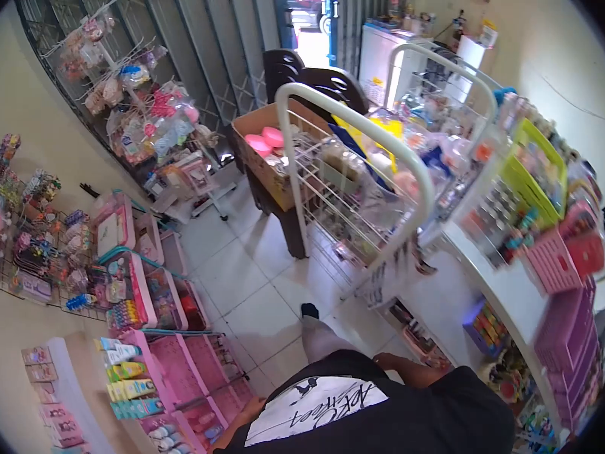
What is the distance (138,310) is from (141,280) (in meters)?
0.133

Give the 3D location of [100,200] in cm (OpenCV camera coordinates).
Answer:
(-103.6, -13.1, 86.1)

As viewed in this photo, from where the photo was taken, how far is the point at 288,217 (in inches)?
40.07

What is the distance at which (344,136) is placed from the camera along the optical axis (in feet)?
1.381

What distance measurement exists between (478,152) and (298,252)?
41.82 inches

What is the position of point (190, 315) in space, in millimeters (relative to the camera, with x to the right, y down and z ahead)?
(-638, 517, 1169)

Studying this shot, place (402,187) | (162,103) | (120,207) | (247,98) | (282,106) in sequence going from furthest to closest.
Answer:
(247,98)
(120,207)
(162,103)
(282,106)
(402,187)

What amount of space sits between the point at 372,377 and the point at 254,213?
1.403m

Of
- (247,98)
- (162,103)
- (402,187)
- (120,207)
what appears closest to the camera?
(402,187)

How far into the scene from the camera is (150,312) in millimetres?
735

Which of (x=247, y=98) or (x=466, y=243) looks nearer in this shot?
(x=466, y=243)

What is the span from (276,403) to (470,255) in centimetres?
46.3

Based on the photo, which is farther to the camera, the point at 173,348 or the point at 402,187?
the point at 173,348

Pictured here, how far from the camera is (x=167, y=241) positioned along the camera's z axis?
153.4cm

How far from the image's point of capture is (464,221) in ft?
1.261

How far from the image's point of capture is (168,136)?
753 millimetres

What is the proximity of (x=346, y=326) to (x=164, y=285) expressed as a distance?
108.9cm

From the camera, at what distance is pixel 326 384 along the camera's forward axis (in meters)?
0.360

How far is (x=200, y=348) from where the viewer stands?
100.0 centimetres

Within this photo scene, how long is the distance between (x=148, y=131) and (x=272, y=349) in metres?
1.294

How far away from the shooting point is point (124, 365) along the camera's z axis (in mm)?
438

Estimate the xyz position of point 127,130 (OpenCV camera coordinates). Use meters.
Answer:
(-0.695, -0.386, 0.676)

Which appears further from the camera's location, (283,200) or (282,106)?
(283,200)
